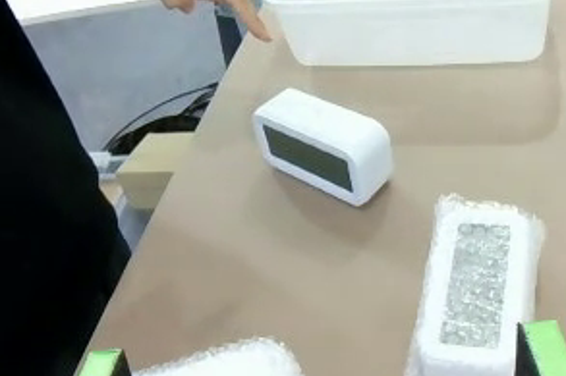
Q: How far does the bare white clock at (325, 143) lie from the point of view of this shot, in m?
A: About 0.614 metres
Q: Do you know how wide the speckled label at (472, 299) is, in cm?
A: About 4.2 centimetres
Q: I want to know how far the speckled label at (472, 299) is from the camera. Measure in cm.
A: About 48.0 centimetres
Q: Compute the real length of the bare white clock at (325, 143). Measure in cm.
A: About 14.0 centimetres
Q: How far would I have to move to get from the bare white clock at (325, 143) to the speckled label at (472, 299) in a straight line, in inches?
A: About 8.0 inches
